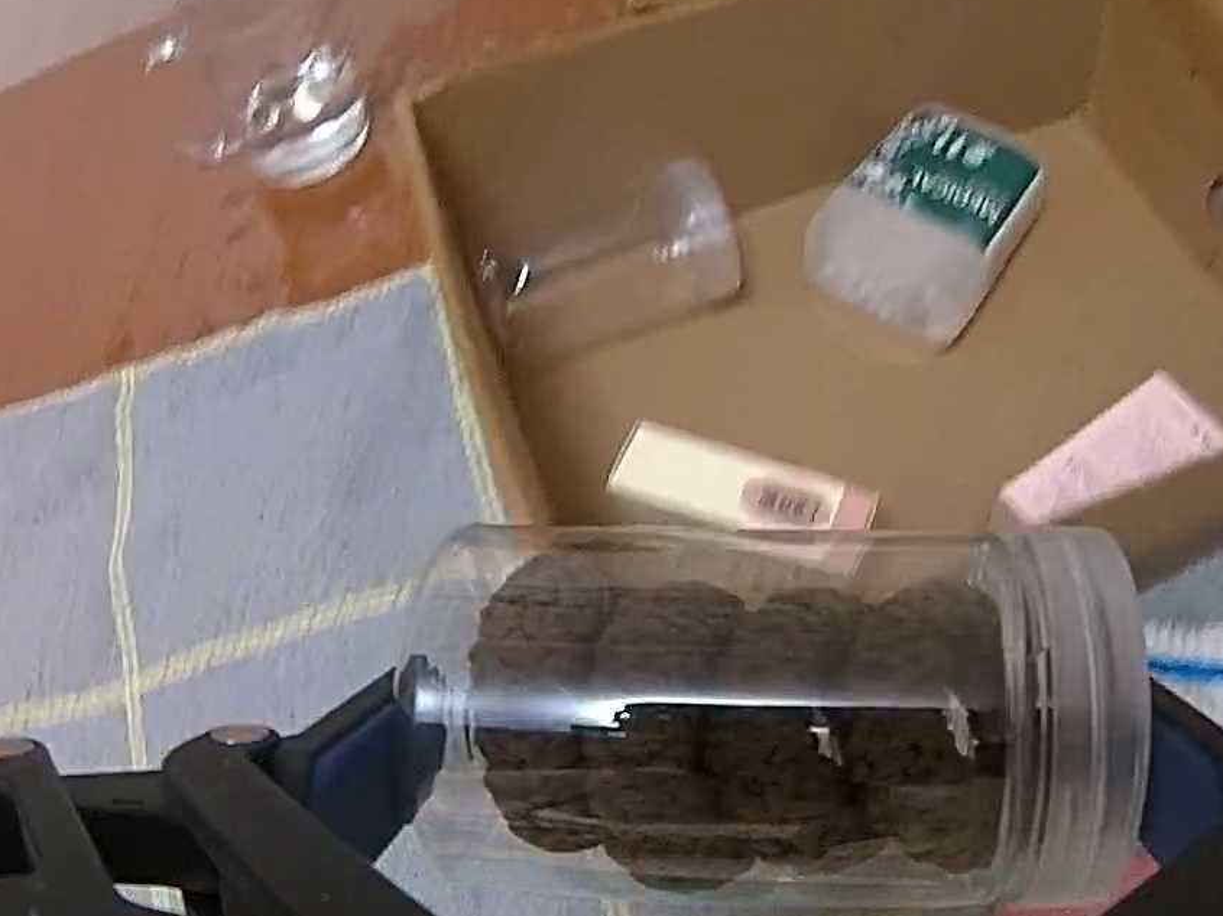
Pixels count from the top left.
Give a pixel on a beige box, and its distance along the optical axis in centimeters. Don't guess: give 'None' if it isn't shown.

(742, 489), 31.3 centimetres

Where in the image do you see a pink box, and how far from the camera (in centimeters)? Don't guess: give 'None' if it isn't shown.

(1118, 445), 33.3 centimetres

